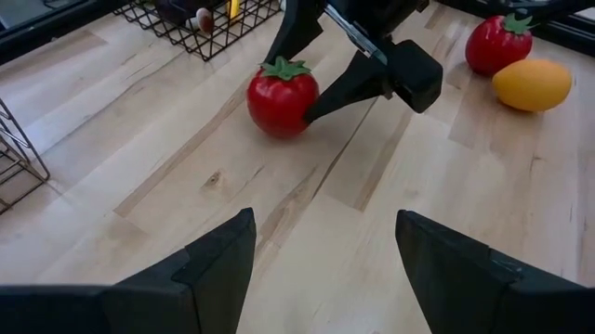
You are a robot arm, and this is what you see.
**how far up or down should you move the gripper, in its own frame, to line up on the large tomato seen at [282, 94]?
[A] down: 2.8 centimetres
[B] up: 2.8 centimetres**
B

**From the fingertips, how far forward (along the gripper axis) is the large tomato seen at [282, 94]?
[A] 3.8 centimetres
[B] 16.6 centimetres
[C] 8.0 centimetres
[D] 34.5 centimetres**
B

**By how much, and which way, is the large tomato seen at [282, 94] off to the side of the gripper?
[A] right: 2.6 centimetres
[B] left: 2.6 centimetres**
B

